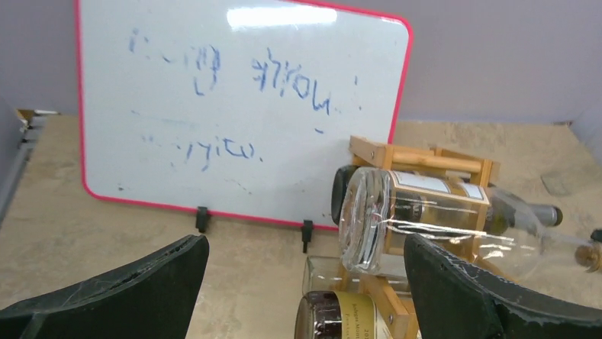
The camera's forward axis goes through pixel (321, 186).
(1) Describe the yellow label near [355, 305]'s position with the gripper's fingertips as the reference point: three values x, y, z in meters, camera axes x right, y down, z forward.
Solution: (0.037, 0.075, 0.128)
